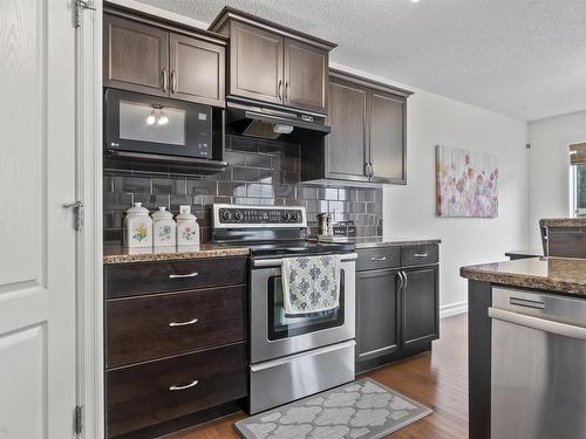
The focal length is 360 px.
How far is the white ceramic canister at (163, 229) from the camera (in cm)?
220.9
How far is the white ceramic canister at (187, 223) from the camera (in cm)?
228.7
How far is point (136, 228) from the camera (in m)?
2.15
